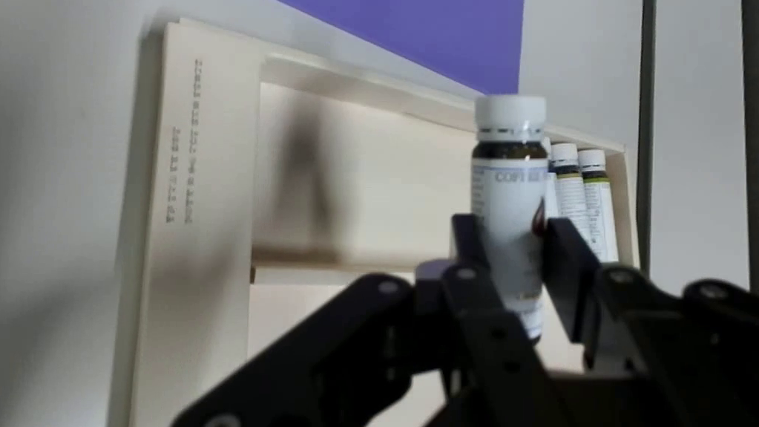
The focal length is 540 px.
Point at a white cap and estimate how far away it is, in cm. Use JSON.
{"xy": [511, 117], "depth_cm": 16.2}
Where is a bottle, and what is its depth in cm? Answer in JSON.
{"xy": [509, 220], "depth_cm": 16.1}
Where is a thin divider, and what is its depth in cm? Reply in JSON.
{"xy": [325, 274], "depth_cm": 22.5}
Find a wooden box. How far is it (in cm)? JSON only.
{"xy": [221, 145], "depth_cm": 20.4}
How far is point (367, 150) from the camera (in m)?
0.27
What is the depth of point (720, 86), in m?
0.51
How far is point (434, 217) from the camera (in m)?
0.29
